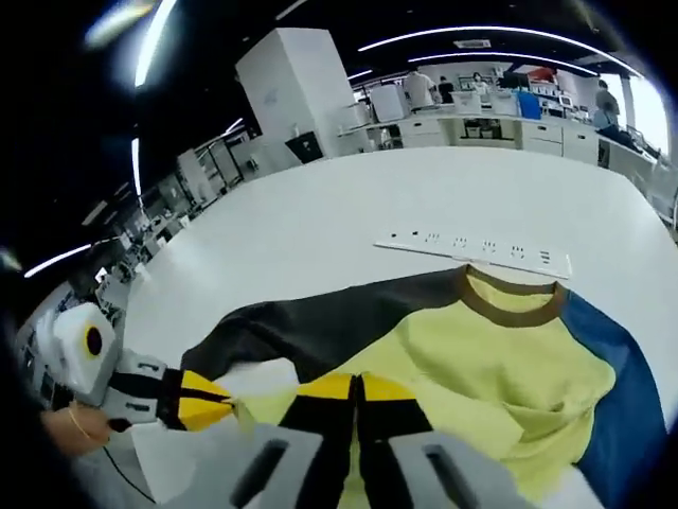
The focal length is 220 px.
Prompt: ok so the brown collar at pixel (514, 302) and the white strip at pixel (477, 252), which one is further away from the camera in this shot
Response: The white strip

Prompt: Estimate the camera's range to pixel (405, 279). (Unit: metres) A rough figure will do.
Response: Approx. 0.27 m

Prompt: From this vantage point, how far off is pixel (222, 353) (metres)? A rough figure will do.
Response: Approx. 0.26 m

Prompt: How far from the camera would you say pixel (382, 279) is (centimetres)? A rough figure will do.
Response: Approx. 28 cm

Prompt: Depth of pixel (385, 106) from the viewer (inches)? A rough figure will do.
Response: Approx. 66 in

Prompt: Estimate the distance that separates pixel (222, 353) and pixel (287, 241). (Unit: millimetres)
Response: Approx. 269 mm

